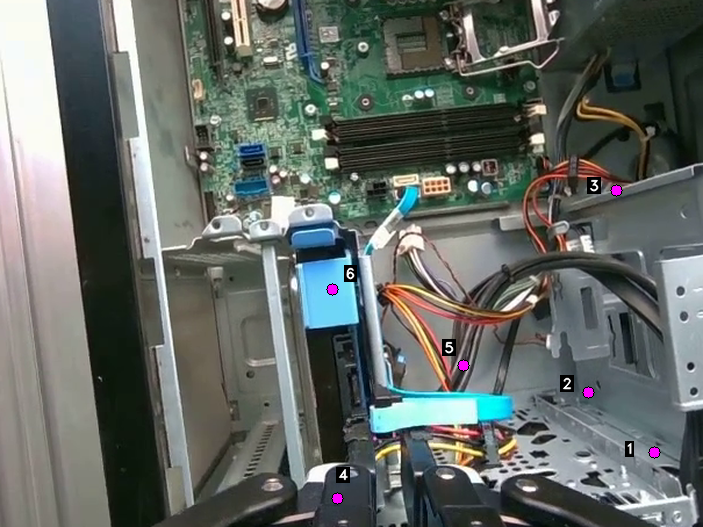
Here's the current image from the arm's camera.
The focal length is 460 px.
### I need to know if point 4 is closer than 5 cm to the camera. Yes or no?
no

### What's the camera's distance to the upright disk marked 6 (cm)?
17.9

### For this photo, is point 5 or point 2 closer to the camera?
point 5

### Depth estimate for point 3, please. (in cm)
24.5

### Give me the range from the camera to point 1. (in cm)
23.2

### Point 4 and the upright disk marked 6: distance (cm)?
8.9

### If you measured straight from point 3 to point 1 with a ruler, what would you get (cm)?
13.9

